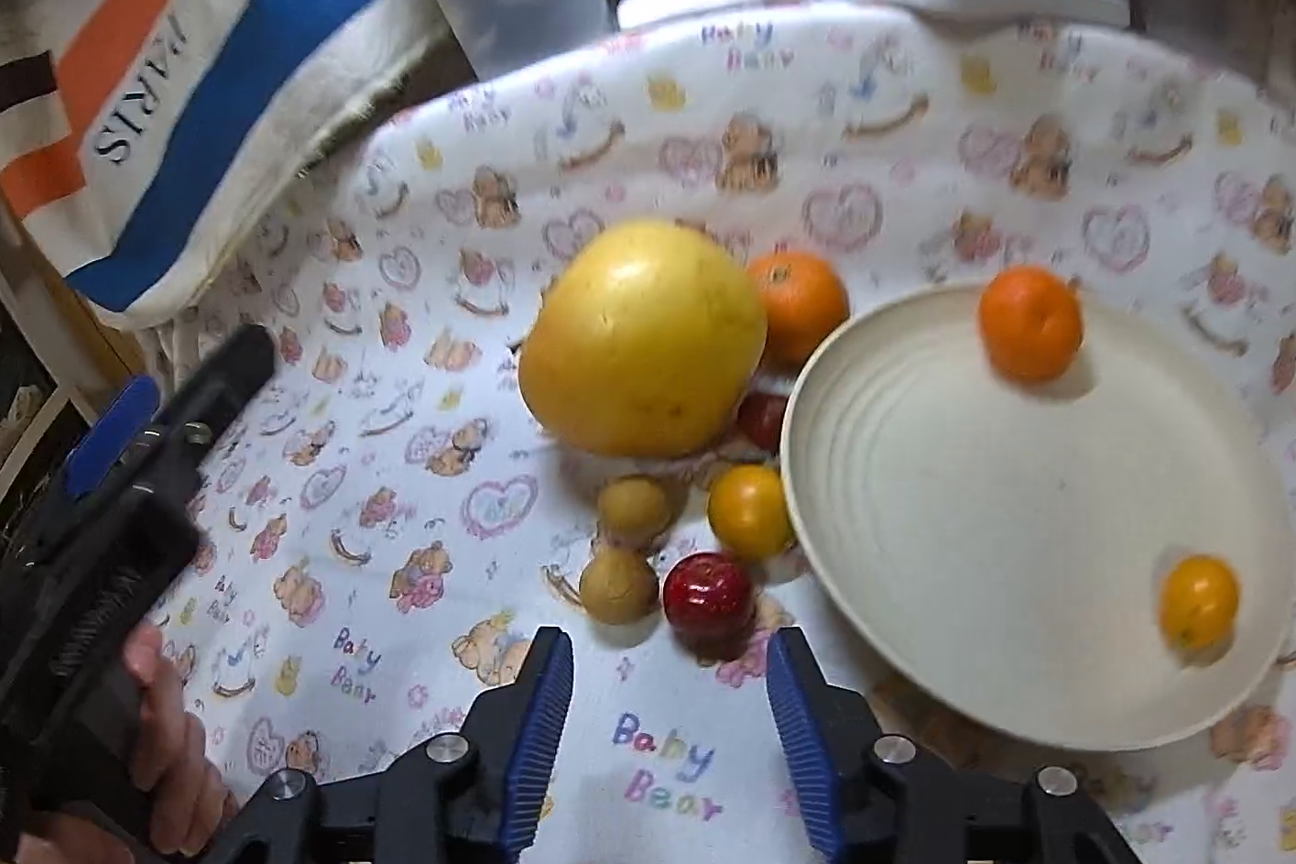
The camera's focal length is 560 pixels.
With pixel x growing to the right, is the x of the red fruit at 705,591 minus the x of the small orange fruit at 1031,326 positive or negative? negative
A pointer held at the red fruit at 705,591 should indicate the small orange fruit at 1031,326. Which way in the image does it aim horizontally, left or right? right
